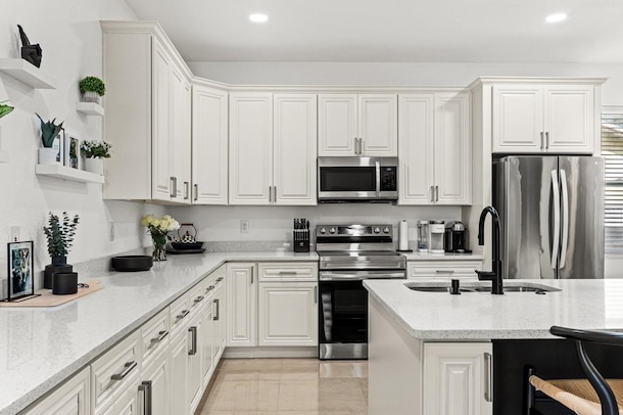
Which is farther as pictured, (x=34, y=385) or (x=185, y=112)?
(x=185, y=112)

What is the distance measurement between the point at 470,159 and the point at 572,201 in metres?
0.93

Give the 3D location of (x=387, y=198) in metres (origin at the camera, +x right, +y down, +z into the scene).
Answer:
(0.71, -0.08, 4.50)

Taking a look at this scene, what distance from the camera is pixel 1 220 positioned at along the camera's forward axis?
195 centimetres

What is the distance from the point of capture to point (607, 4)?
11.7 feet

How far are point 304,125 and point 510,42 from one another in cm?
197

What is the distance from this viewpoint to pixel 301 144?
4507 mm

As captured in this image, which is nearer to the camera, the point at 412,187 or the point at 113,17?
the point at 113,17

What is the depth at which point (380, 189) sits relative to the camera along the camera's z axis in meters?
4.48

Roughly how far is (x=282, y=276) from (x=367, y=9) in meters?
2.25

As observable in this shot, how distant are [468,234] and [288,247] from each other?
5.74 feet

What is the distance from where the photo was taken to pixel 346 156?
4.50 metres

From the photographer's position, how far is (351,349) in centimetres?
420

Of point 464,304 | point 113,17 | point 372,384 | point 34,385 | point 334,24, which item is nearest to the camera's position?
point 34,385

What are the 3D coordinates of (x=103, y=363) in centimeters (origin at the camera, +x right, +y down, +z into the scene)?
(-60, 45, 140)

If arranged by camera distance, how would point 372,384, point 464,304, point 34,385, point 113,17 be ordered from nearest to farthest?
point 34,385
point 464,304
point 372,384
point 113,17

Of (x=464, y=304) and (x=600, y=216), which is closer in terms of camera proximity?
(x=464, y=304)

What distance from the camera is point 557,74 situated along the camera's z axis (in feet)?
16.1

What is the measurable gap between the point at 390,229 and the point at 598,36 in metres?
2.46

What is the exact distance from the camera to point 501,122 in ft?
14.1

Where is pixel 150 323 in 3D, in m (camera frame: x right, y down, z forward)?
(-0.62, 0.45, 1.87)

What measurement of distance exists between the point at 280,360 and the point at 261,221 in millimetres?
1350

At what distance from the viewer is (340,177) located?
14.7ft
